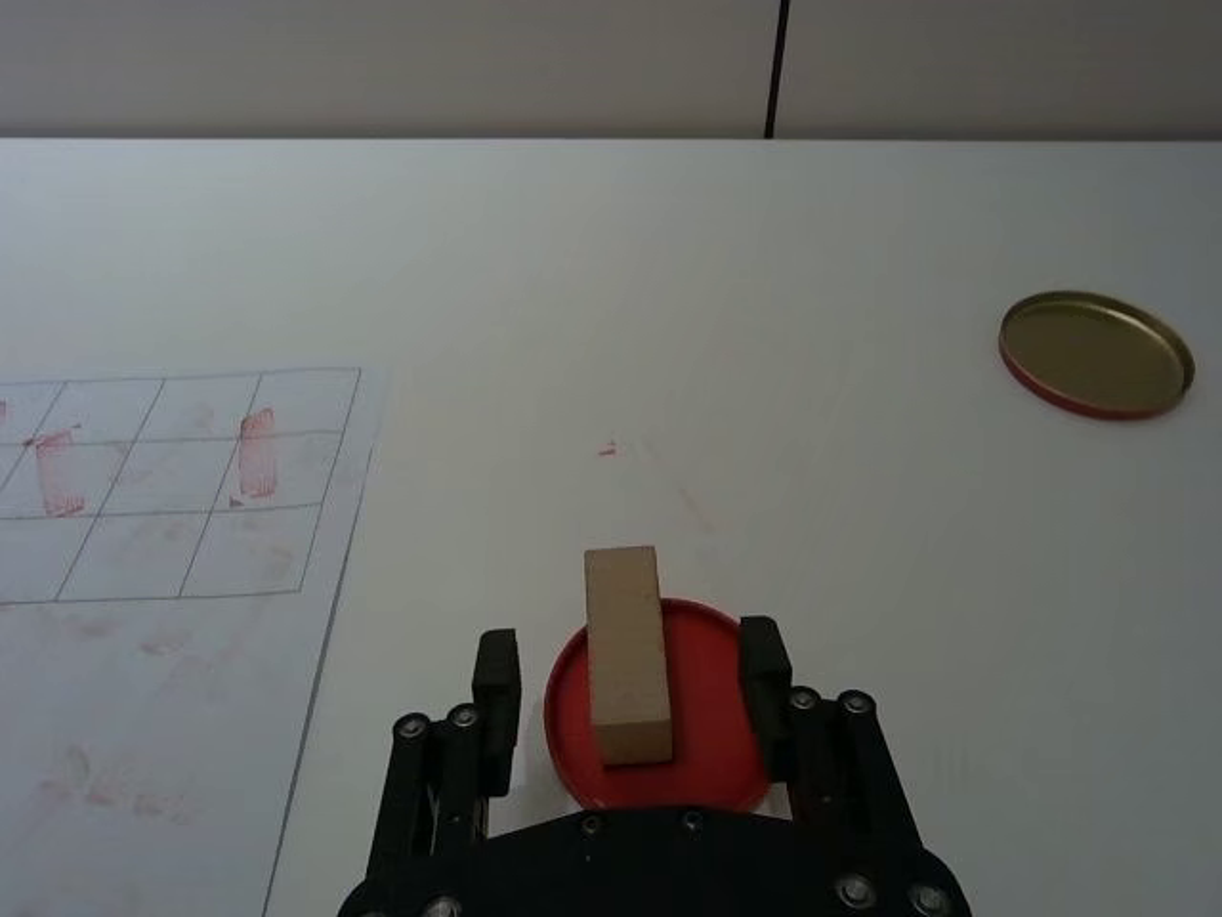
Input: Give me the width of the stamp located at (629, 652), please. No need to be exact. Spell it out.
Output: Two centimetres.
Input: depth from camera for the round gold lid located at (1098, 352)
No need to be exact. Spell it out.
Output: Twenty-nine centimetres.
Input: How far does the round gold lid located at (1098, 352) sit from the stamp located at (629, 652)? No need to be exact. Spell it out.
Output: Twenty-three centimetres.
